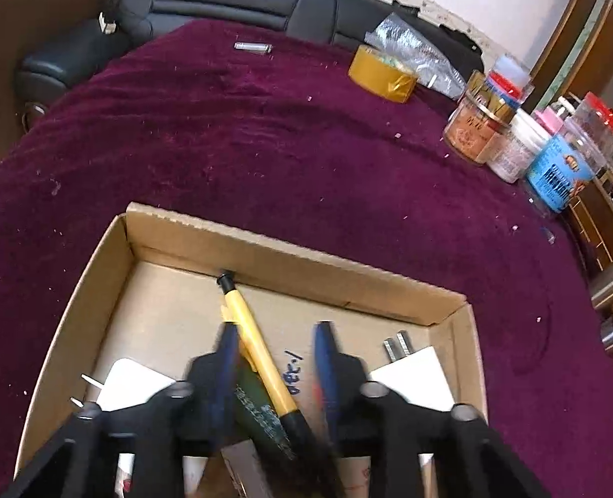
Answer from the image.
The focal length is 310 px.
**Question:** Does point (237, 45) lie farther from the camera than point (359, 469)? True or false?
**Answer:** true

**Question:** How far is point (38, 411) from point (274, 249)?
**Answer:** Measured point to point, point (38, 411) and point (274, 249) are 12.8 cm apart.

**Question:** Of point (38, 411) and point (191, 51), which one is farther from the camera?
**Answer:** From the camera's viewpoint, the farther of point (191, 51) and point (38, 411) is point (191, 51).

**Question:** When you look at this photo, can you tell me which of the two, point (279, 161) or point (274, 249), is positioned farther away from the camera that took it?
**Answer:** From the camera's viewpoint, the farther of point (279, 161) and point (274, 249) is point (279, 161).

**Question:** Less than 50 cm from the camera: is that where point (194, 139) is? True or false?
**Answer:** true

